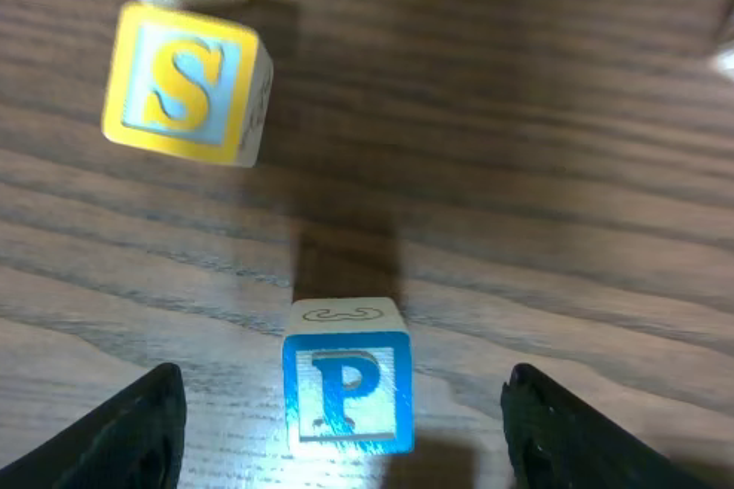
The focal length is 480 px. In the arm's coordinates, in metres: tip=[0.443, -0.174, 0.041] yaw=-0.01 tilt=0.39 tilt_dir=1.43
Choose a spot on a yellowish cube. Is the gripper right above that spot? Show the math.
Yellowish cube: pixel (190, 75)
Where the gripper would land: (332, 363)
Gap right in the image ≈ -0.032 m
Gap up in the image ≈ 0.065 m
Image right, in the arm's axes = (cos(yaw), sin(yaw)) = (cos(-0.01), sin(-0.01)) = (1.000, -0.010)
Image up, in the arm's axes = (-sin(yaw), cos(yaw)) = (0.010, 1.000)
Move = gap right * image right + gap up * image up = -0.032 * (1.000, -0.010) + 0.065 * (0.010, 1.000) = (-0.031, 0.065) m
Target = tip + move = (0.443, -0.174) + (-0.031, 0.065) = (0.412, -0.109) m
Length of the move = sqrt((-0.031)^2 + 0.065^2) = 0.072 m
Lined up (within 0.02 m)? 0.072 >= 0.02, so no
